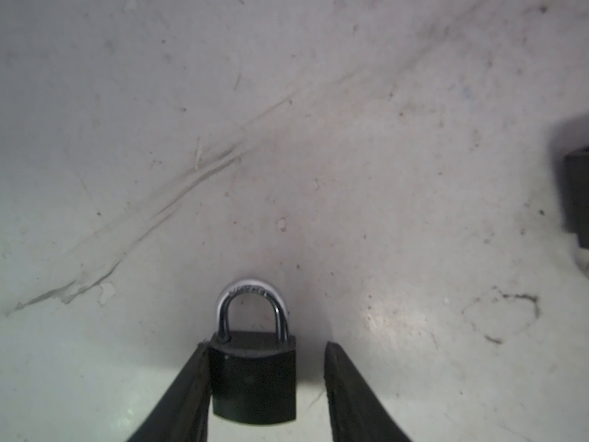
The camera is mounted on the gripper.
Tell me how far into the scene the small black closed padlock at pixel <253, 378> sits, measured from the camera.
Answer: 8.3 cm
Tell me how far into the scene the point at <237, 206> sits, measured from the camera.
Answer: 8.8 cm
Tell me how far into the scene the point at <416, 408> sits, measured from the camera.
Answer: 10.3 cm
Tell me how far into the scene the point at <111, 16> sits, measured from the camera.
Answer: 7.6 cm
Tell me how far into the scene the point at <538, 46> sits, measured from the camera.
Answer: 7.9 cm
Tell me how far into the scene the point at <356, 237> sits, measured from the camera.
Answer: 9.0 cm
